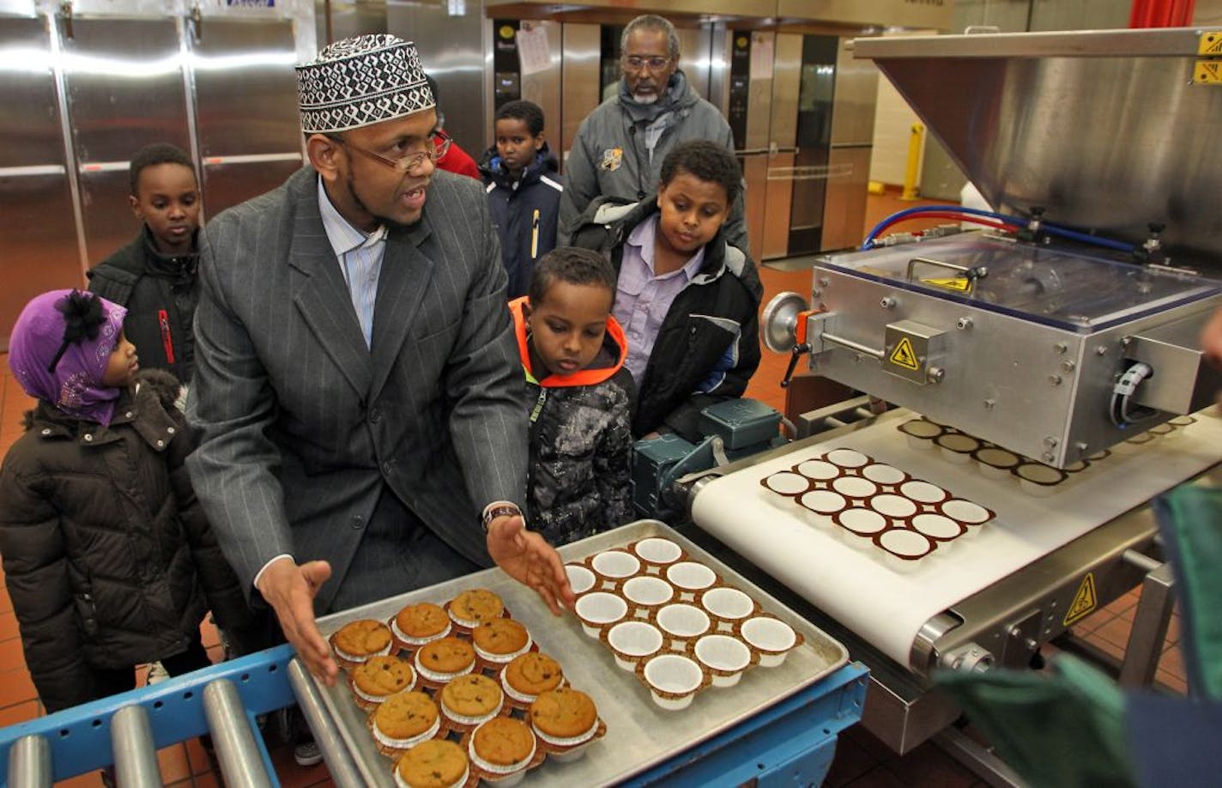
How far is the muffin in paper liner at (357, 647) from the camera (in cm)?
122.6
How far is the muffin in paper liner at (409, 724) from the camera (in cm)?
107.2
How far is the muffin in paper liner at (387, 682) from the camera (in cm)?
112.9
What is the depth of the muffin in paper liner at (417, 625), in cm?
127.2
